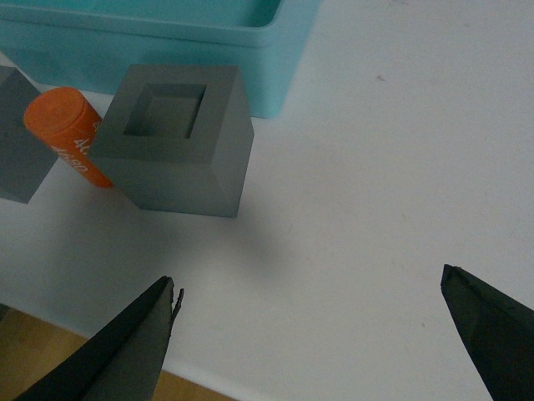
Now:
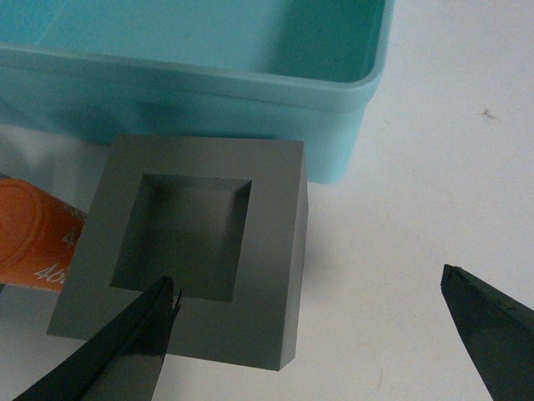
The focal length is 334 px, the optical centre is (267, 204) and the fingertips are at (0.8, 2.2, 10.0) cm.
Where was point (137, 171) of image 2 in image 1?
[141, 82]
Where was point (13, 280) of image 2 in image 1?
[61, 145]
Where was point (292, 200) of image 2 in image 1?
[227, 96]
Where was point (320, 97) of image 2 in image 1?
[244, 36]
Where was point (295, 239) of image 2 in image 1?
[228, 119]
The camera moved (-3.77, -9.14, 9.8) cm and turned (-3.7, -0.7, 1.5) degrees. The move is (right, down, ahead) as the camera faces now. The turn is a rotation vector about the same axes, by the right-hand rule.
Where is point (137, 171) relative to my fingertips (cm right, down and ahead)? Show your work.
Same point in image 1: (141, 82)
Lens distortion: small
With the camera's turn undone = (141, 82) rotated by (3.7, 0.7, -1.5) degrees = (139, 61)
Disparity in y = 61 − 171 = -110 px
Pixels from centre = 61 − 204 = -143 px
Depth = (focal length × move down − pixels from centre × move ahead) / disparity = (334 × (-9.14) − (-143) × 9.8) / (-110) = (-3052.76 − (-1401.4)) / (-110) = -1651.36 / (-110) = 15.0 cm
Right of the camera = (x − centre x) × depth / focal length = (137 − 267) × 15.0 / 334 = -5.8 cm
Down from the camera = (y − centre y) × depth / focal length = (171 − 204) × 15.0 / 334 = -1.5 cm
From the fingertips = (right, down, depth) − fingertips = (-5.8, -1.5, 15.0) − (0.8, 2.2, 10.0) = (-6.6, -3.7, 5.0) cm
Between the fingers? no
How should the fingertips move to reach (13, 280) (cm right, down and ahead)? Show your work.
Same point in image 1: (61, 145)
Lens distortion: small
With the camera's turn undone = (61, 145) rotated by (3.7, 0.7, -1.5) degrees = (62, 128)
Disparity in y = 128 − 280 = -152 px
Pixels from centre = 128 − 204 = -76 px
Depth = (focal length × move down − pixels from centre × move ahead) / disparity = (334 × (-9.14) − (-76) × 9.8) / (-152) = (-3052.76 − (-744.8)) / (-152) = -2307.96 / (-152) = 15.2 cm
Right of the camera = (x − centre x) × depth / focal length = (13 − 267) × 15.2 / 334 = -11.6 cm
Down from the camera = (y − centre y) × depth / focal length = (280 − 204) × 15.2 / 334 = 3.5 cm
From the fingertips = (right, down, depth) − fingertips = (-11.6, 3.5, 15.2) − (0.8, 2.2, 10.0) = (-12.4, 1.3, 5.2) cm
Between the fingers? no
